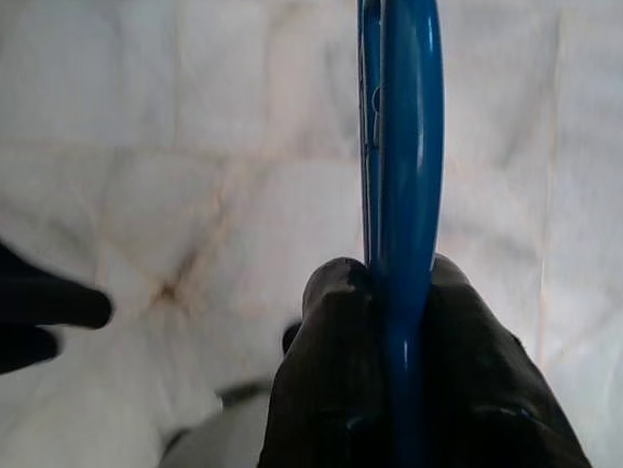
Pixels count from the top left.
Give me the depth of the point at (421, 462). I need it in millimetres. Approximately 63mm
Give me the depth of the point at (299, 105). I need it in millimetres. Approximately 653mm
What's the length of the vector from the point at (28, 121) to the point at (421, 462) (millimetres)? Approximately 974mm
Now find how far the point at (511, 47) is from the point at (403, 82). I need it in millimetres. Approximately 669mm
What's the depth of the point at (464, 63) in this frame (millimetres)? Approximately 626mm
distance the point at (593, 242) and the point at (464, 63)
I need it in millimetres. Approximately 313mm
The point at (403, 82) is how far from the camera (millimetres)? Approximately 63mm
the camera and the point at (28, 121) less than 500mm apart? Nope
